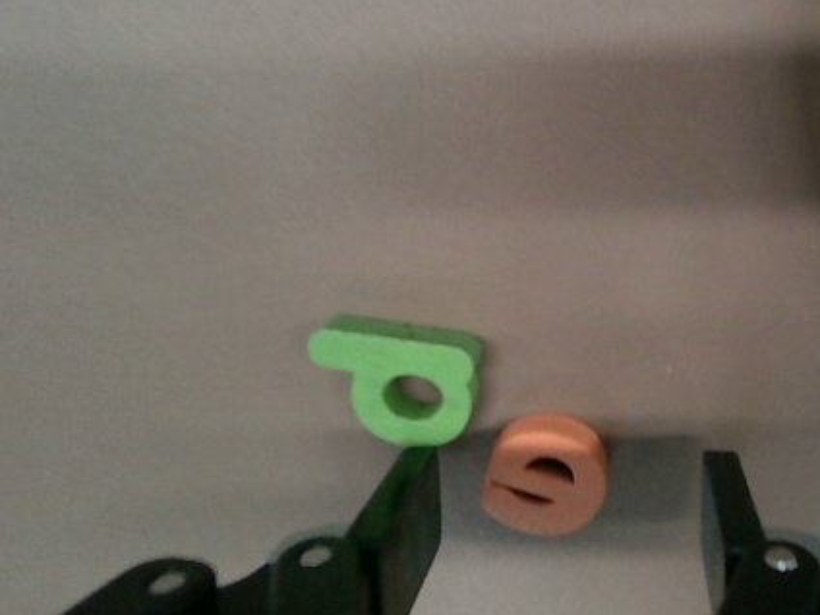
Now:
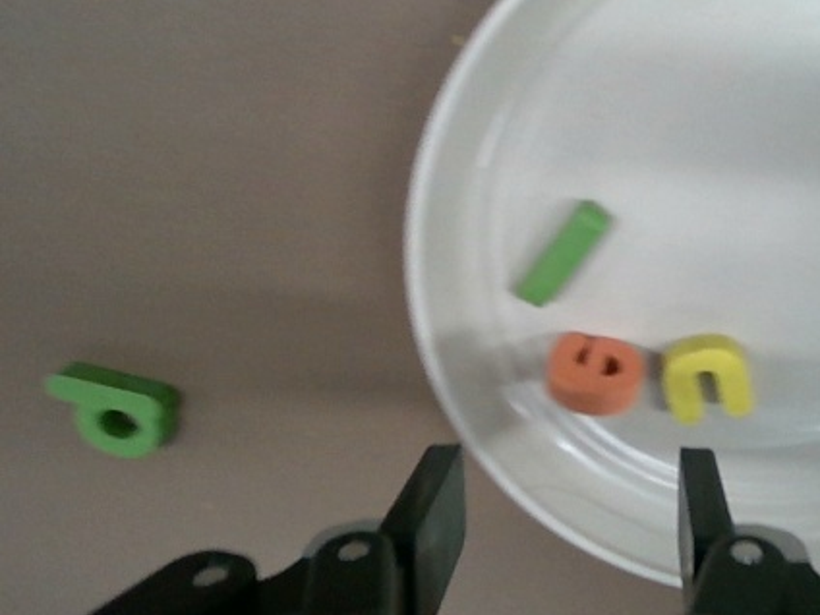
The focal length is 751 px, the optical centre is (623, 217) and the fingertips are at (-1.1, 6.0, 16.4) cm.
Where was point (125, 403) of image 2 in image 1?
[420, 362]
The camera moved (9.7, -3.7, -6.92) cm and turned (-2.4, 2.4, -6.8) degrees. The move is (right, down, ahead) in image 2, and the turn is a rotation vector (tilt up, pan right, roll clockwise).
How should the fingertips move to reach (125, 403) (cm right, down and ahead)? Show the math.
Same point in image 1: (420, 362)
Lens distortion: small
Without the rotation = (420, 362) rotated by (2.4, -2.4, 6.8) degrees = (373, 304)
Parallax in x = 373 - 125 = 248 px
Pixels from centre = 373 - 623 = -250 px
Depth = (focal length · move right - pixels from centre · move ahead) / parallax = (751 · 9.7 - (-250) · (-6.92)) / 248 = (7284.7 - 1730) / 248 = 5554.7 / 248 = 22.4 cm
Right of the camera ≈ -15.1 cm
Down from the camera ≈ 5.6 cm
Offset = (right, down, depth) - fingertips = (-15.1, 5.6, 22.4) - (-1.1, 6.0, 16.4) = (-14.0, -0.4, 6.0) cm
If I closed now, would that point be between the fingertips? no
